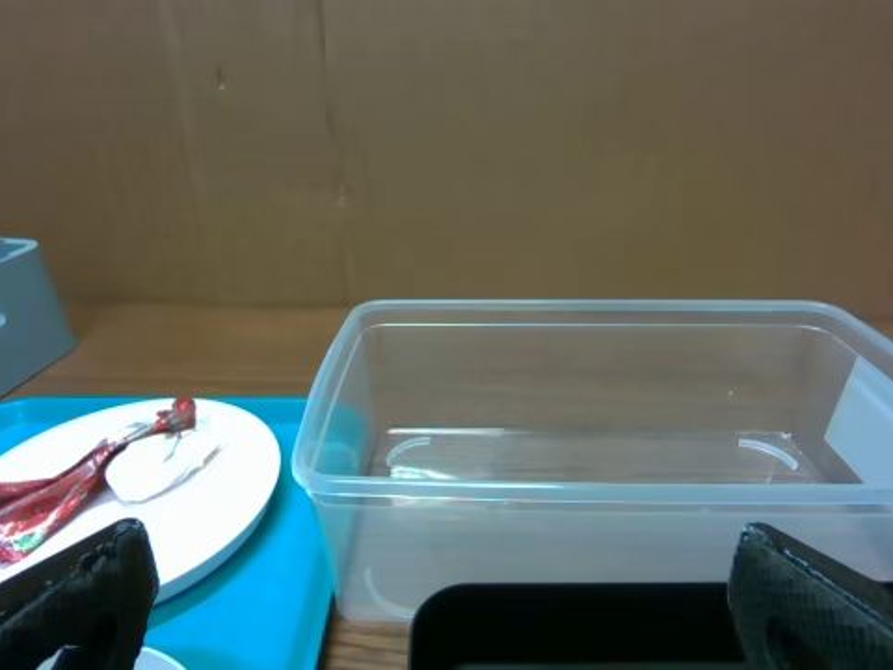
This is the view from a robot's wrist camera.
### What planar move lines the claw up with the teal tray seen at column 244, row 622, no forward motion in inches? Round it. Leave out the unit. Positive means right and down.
[-4, 7]

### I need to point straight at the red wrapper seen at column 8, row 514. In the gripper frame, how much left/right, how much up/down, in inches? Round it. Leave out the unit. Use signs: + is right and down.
[-9, 6]

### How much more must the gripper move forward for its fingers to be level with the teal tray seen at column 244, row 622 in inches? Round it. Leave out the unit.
5

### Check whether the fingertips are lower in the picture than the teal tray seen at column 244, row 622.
no

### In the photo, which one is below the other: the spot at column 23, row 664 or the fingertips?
the spot at column 23, row 664

